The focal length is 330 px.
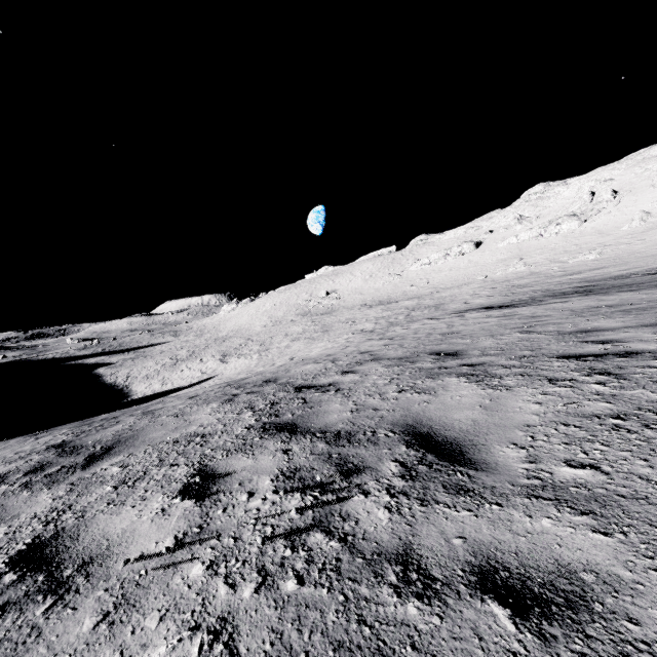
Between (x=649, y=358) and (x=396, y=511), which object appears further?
(x=649, y=358)

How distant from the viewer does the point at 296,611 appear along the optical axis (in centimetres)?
137

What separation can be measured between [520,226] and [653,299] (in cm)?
5428

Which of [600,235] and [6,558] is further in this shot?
[600,235]

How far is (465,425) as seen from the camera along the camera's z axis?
2934 millimetres

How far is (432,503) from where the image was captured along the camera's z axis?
1.93 metres

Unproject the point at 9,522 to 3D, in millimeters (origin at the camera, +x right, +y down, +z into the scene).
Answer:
(-2659, 1614, 2740)

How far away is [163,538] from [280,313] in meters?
65.6

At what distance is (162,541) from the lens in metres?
1.99

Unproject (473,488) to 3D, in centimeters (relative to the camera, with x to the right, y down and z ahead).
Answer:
(89, 98, 201)

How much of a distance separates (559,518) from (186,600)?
1.84 metres

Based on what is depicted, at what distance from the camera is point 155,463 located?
344 cm

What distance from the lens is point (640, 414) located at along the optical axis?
8.30ft

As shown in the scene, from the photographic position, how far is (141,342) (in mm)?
77562

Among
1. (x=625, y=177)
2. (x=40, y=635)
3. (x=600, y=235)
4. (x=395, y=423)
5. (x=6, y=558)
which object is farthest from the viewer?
(x=625, y=177)

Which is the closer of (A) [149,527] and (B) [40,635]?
(B) [40,635]

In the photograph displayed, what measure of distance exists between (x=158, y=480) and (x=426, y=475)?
233 cm

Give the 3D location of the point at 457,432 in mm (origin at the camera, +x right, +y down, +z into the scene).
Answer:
(1108, 896, 2826)

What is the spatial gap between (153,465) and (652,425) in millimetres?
4303

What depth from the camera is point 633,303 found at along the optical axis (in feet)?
27.6

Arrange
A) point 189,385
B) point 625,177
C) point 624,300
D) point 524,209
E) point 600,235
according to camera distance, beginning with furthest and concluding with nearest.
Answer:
point 524,209, point 625,177, point 600,235, point 189,385, point 624,300

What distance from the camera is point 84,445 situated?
4.89m

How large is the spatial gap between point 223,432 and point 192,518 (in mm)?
1912
